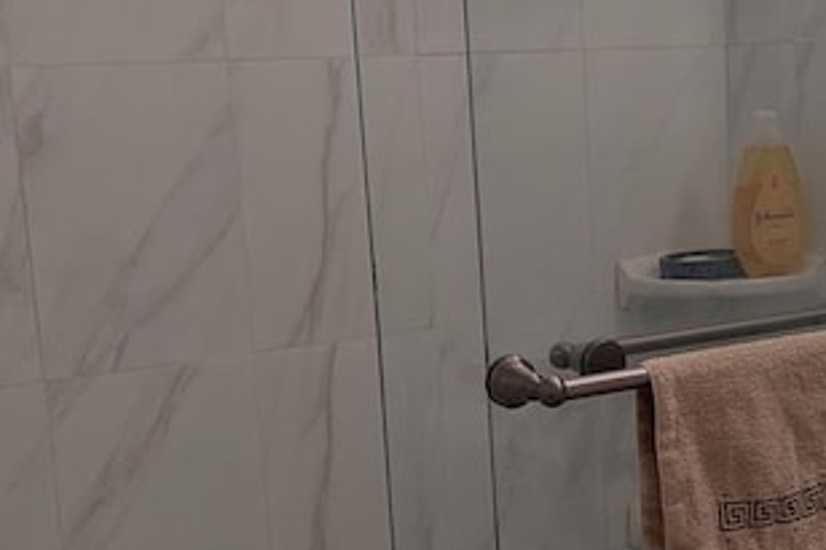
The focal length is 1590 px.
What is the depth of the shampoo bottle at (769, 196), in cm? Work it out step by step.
Edge pixels: (771, 114), (769, 278)
Real size ≈ 16.9 cm
Size in the image = √((771 - 769)² + (278 - 114)²) = 164 px
Depth = focal length · real size / size in the image = 1590 · 16.9 / 164 = 163.8 cm
